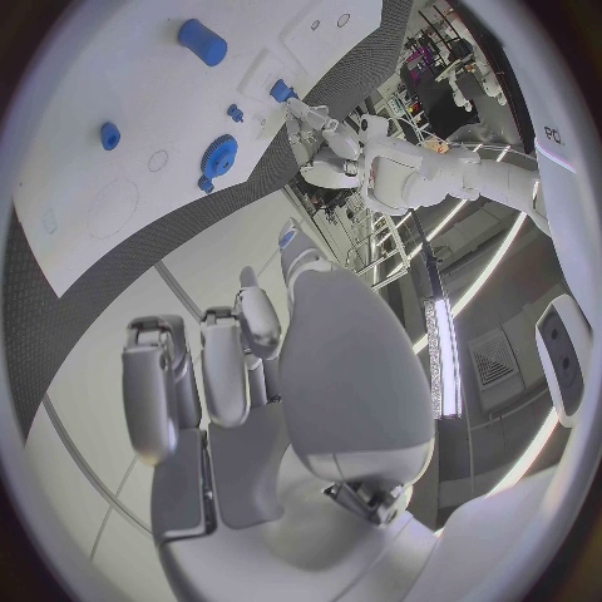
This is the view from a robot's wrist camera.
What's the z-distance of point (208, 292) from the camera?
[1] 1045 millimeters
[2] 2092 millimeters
1
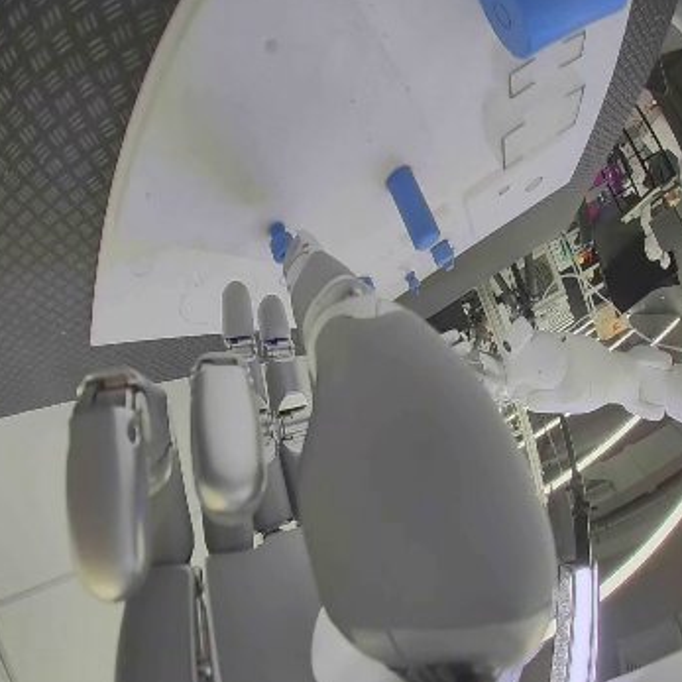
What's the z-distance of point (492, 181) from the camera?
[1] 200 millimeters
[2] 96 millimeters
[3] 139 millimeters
1
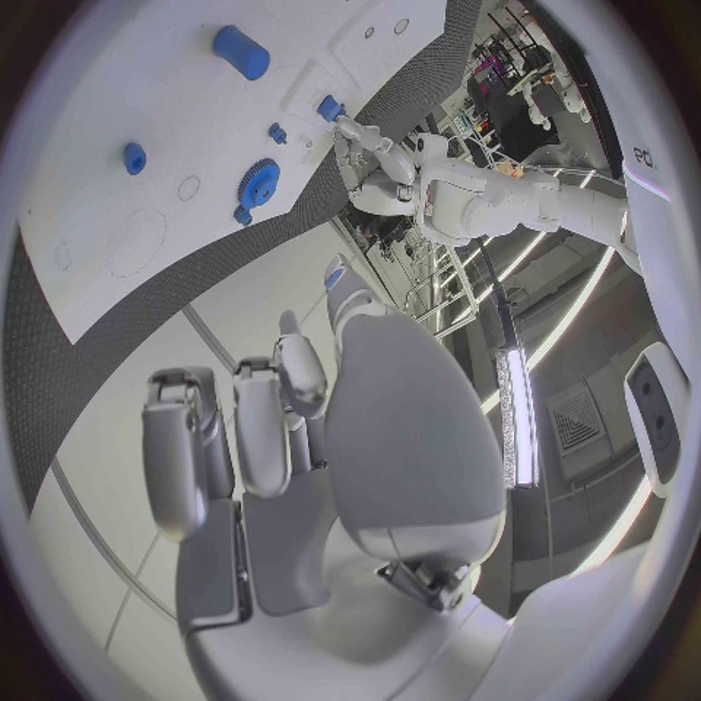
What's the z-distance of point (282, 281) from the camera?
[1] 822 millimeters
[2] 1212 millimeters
2
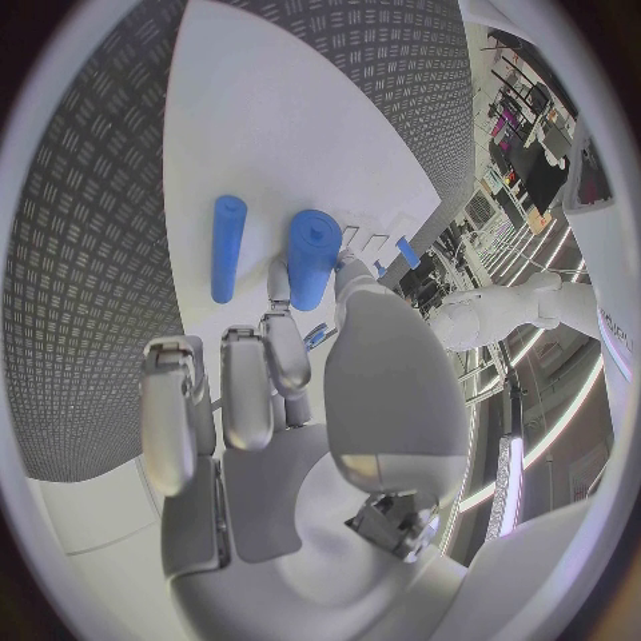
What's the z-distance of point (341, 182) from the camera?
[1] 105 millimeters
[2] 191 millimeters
1
